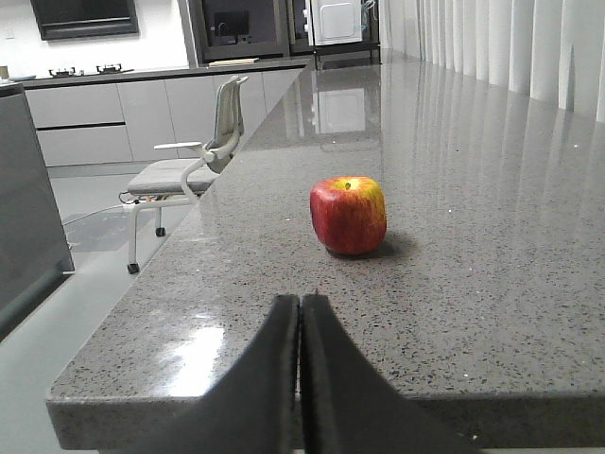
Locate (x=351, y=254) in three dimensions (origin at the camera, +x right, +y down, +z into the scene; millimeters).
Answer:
(46, 41, 435)

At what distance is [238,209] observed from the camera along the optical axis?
0.584 meters

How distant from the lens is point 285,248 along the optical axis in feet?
1.518

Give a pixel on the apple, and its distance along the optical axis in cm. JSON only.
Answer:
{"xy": [349, 215], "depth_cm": 41.0}

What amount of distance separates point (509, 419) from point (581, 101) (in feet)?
2.909

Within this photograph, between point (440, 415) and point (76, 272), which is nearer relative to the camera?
point (440, 415)

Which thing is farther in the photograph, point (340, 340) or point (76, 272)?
point (76, 272)

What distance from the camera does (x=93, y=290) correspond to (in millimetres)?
2209

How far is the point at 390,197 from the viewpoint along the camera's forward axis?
0.582 metres

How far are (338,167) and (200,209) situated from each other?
0.236 meters

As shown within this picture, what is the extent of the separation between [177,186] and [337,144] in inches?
60.15

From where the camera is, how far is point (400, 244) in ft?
1.478

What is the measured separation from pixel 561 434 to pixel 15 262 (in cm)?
220.6

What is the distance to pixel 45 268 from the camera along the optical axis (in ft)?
7.249

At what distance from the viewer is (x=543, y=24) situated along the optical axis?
1.074 metres

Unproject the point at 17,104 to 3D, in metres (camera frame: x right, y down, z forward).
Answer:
(-1.248, -0.465, 2.076)

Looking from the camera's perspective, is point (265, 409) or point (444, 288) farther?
point (444, 288)

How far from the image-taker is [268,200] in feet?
2.001
